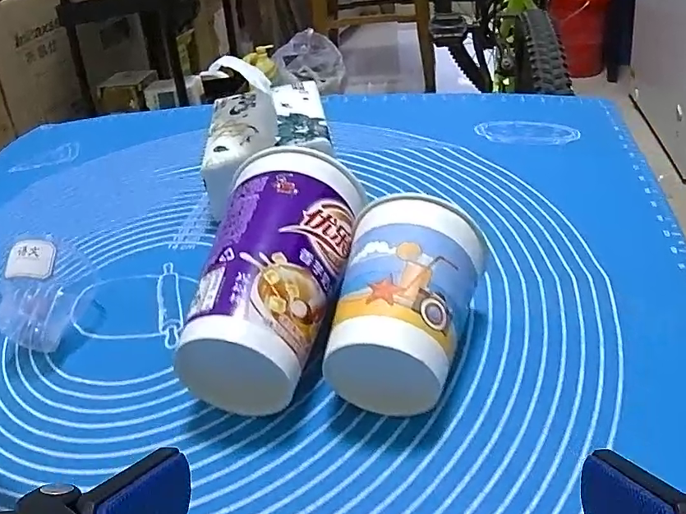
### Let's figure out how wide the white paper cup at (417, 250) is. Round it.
about 5 cm

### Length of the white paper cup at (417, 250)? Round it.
about 10 cm

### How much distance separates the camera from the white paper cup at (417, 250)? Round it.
about 26 cm

